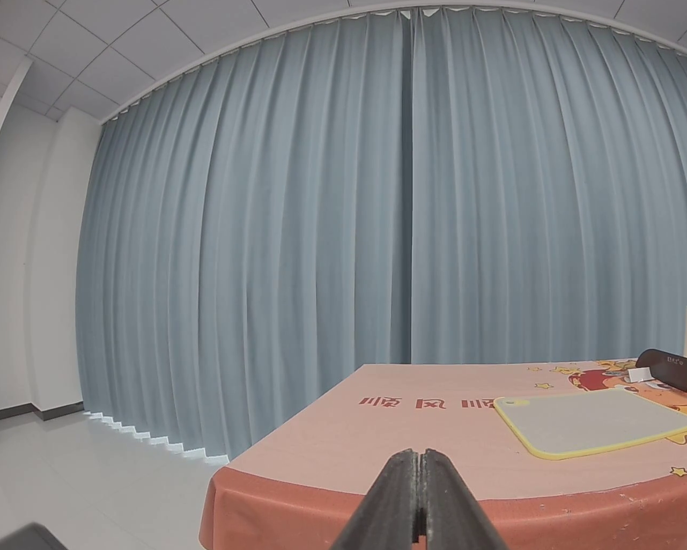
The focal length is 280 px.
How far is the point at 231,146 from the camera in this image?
1.67 m

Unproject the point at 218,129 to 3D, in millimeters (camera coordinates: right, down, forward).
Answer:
(-857, -970, 1763)

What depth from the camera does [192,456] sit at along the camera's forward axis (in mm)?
1458

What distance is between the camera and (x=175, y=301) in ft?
5.43

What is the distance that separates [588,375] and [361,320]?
3.090 ft

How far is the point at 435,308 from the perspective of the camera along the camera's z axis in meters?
1.18

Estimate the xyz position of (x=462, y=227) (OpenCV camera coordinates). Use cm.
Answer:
(52.0, -22.4, 117.0)

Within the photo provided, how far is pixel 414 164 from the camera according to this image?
4.138 ft

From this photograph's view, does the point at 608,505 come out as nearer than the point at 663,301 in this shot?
Yes

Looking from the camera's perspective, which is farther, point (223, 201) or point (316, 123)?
point (223, 201)

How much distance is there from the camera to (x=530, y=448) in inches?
8.35

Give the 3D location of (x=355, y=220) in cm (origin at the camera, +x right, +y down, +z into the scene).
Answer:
(5.1, -25.7, 132.1)

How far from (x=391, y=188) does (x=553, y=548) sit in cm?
133.1

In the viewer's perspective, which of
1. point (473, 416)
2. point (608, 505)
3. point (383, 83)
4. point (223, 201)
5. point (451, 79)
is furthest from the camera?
point (223, 201)

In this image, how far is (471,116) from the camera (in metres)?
1.24

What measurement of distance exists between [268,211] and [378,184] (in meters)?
0.61

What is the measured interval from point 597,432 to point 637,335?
4.133ft

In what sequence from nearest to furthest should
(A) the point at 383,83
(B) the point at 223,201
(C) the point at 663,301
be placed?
1. (C) the point at 663,301
2. (A) the point at 383,83
3. (B) the point at 223,201

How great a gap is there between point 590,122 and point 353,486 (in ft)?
5.91

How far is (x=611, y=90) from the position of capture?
976mm

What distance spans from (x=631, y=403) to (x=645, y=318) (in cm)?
115.1

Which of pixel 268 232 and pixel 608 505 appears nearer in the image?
pixel 608 505

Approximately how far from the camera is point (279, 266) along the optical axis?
56.62 inches
